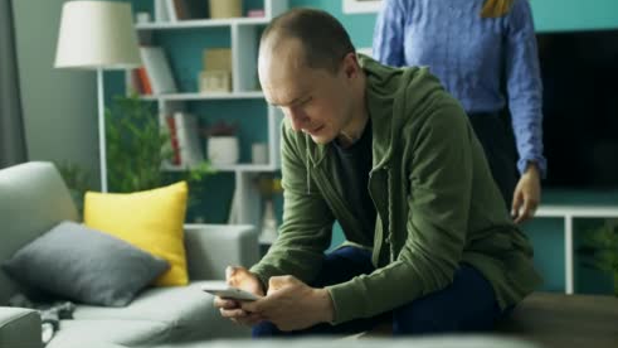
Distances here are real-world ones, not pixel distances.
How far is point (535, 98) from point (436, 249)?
33.5 inches

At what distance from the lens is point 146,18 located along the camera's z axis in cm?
478

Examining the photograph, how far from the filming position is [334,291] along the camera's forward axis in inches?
68.3

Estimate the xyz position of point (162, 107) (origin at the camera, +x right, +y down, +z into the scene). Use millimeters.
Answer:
(-739, -334, 4682)

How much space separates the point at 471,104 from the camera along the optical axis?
7.90 ft

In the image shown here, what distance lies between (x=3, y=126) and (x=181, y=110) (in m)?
1.10

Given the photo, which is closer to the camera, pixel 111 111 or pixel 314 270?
pixel 314 270

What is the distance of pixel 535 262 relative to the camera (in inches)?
176

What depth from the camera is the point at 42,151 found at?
180 inches

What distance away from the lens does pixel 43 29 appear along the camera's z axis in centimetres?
459

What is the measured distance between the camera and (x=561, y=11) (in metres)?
4.30

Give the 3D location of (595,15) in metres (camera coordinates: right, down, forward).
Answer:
(1.32, -0.73, 4.25)

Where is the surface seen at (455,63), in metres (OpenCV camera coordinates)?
(0.38, -0.29, 2.43)

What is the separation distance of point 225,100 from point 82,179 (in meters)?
0.98

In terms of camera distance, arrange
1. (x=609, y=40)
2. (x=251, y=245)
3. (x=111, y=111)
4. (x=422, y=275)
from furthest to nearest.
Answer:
(x=111, y=111) → (x=609, y=40) → (x=251, y=245) → (x=422, y=275)

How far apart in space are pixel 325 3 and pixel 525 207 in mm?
2527

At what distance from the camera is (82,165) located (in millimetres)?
4926

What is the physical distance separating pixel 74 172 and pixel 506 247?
8.92 ft

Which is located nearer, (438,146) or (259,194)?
(438,146)

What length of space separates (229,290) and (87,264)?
1.18 m

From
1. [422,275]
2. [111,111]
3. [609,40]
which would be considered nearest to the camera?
[422,275]

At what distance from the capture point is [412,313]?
5.87 feet

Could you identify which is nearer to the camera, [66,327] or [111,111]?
[66,327]
